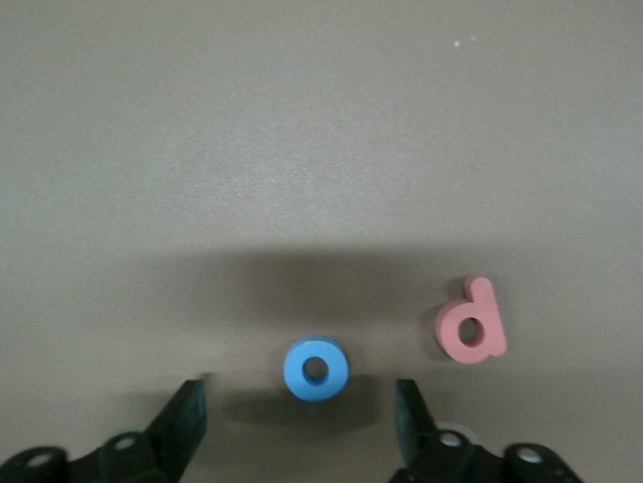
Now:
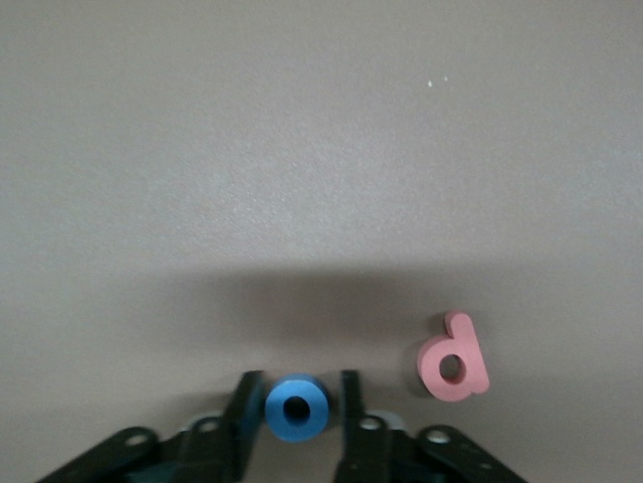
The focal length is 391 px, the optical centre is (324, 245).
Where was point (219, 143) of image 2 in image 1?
[238, 103]
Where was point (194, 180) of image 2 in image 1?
[213, 141]
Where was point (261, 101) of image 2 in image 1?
[281, 59]
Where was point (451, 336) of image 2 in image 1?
[471, 300]
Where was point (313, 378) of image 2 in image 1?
[333, 340]
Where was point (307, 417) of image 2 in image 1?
[327, 376]
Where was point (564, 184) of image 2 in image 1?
[587, 149]
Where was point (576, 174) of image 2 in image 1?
[600, 138]
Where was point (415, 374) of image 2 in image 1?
[433, 337]
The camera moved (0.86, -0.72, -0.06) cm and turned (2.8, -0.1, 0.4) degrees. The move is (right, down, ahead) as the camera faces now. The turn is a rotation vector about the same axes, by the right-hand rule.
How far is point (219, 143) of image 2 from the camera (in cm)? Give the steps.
In image 1: (238, 103)
Lens distortion: small
Without the rotation = (238, 103) rotated by (-2.8, 0.1, -0.4) degrees = (239, 125)
Shift in x = 239 - 219 = 20 px
Pixels from centre = 239 - 324 = -85 px
Depth = (focal length * move right - pixels from centre * move ahead) / shift = (391 * 0.86 - (-85) * (-0.06)) / 20 = (336.26 - 5.1) / 20 = 331.16 / 20 = 16.6 cm
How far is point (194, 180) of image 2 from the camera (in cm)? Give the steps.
In image 1: (213, 141)
Lens distortion: small
Without the rotation = (213, 141) rotated by (-2.8, 0.1, -0.4) degrees = (214, 162)
Shift in x = 214 - 194 = 20 px
Pixels from centre = 214 - 324 = -110 px
Depth = (focal length * move right - pixels from centre * move ahead) / shift = (391 * 0.86 - (-110) * (-0.06)) / 20 = (336.26 - 6.6) / 20 = 329.66 / 20 = 16.5 cm
